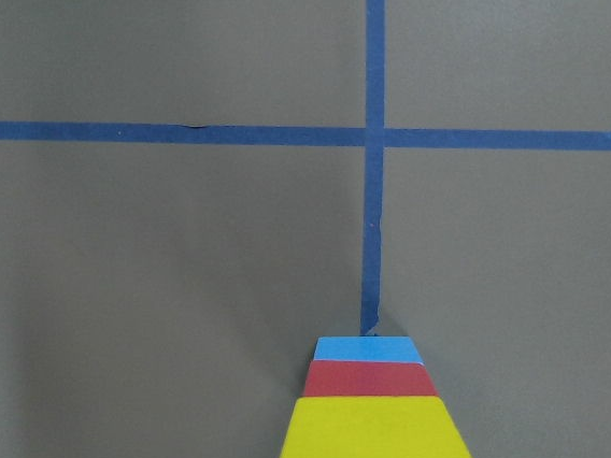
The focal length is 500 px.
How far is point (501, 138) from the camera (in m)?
0.266
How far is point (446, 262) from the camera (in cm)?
27.0
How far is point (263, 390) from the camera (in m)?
0.276
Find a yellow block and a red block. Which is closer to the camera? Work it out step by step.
Yellow block: pixel (353, 447), depth ≈ 14.4 cm
Red block: pixel (329, 377), depth ≈ 20.0 cm
Depths: 14.4 < 20.0
Closer: yellow block
